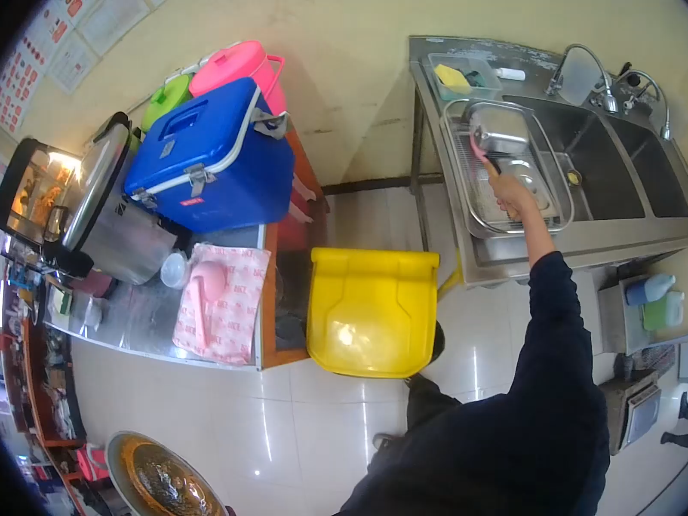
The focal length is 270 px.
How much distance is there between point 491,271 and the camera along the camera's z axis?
47.2 cm

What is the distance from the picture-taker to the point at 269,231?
64.7cm

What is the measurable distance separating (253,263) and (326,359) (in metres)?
0.374

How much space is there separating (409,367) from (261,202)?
59.2 cm

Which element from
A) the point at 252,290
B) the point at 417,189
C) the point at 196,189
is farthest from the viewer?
the point at 417,189

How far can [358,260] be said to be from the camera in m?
0.813

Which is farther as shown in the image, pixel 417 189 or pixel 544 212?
pixel 417 189

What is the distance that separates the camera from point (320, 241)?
1359 millimetres

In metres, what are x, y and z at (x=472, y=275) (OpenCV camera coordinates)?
(0.247, 0.034, 0.469)

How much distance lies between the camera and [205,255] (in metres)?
0.633

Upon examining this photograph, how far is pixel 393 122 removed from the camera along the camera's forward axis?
1.001 meters

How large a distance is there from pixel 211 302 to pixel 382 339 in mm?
475

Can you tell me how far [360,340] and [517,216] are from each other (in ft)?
1.760

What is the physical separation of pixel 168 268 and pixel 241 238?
231 millimetres

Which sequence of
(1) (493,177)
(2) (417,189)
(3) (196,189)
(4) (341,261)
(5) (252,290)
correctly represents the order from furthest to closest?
(2) (417,189), (4) (341,261), (5) (252,290), (1) (493,177), (3) (196,189)

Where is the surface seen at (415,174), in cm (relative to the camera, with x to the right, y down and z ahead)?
(35.4, -41.8, 124.8)

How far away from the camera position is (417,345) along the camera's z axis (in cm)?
70.8

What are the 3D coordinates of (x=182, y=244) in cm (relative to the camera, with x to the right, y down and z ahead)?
(-50.1, -4.0, 71.0)

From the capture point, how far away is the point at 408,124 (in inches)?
39.68

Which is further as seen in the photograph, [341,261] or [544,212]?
[341,261]

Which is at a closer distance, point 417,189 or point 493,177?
point 493,177

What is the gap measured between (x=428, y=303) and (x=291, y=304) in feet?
2.399

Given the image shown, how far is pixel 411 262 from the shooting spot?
2.593ft
